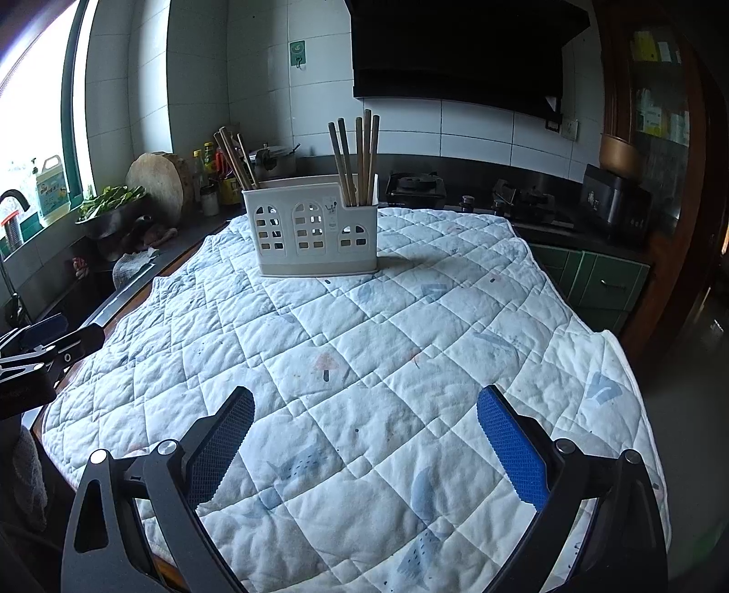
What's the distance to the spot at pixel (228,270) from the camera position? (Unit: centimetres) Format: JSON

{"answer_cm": 45.7}

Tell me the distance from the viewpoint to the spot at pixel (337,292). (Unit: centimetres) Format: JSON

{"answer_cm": 38.7}

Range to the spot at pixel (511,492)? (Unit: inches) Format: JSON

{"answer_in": 6.3}

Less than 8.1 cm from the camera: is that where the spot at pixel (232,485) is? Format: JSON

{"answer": false}

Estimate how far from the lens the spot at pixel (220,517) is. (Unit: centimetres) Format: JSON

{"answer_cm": 14.8}

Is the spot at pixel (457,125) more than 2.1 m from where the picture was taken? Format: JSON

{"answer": false}

